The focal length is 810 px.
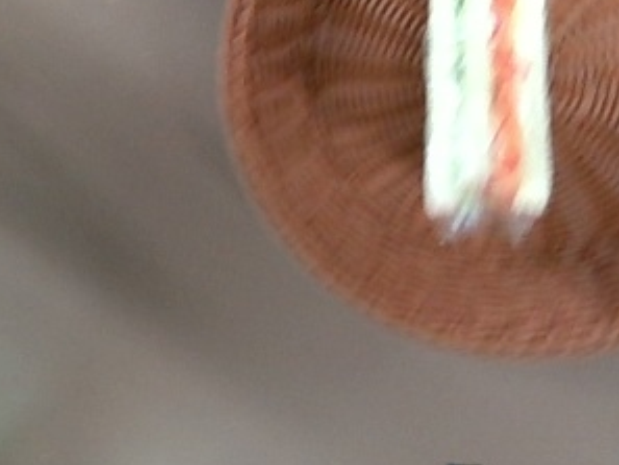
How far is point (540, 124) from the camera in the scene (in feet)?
1.117

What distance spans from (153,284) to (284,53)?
193 millimetres

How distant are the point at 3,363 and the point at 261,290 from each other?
22.0 centimetres

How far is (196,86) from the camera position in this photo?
0.482 meters

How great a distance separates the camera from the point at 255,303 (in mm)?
532

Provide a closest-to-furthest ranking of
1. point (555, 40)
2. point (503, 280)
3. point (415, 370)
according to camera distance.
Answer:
point (555, 40) → point (503, 280) → point (415, 370)

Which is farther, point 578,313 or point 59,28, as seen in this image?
point 59,28

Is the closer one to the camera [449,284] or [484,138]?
[484,138]

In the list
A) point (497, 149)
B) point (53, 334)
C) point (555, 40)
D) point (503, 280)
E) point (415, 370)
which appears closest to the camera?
point (497, 149)

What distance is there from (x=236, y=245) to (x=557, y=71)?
0.219 metres

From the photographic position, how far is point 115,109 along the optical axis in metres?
0.499

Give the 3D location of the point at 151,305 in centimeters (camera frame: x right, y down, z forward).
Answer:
(-10.9, 5.0, 55.1)

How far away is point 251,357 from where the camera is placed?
550 mm

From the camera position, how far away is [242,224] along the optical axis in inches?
20.14

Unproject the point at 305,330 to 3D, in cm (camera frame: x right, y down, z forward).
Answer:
(-0.3, 6.4, 53.2)

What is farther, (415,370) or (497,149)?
(415,370)

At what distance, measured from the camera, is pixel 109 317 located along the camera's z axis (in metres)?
0.562

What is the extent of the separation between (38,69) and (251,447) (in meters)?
0.297

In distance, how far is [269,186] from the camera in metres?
0.443

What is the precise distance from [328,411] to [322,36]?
0.255 meters

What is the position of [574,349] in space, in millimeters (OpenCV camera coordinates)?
(139, 61, 434)

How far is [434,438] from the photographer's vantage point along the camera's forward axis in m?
0.544

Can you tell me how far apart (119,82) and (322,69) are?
0.131 metres
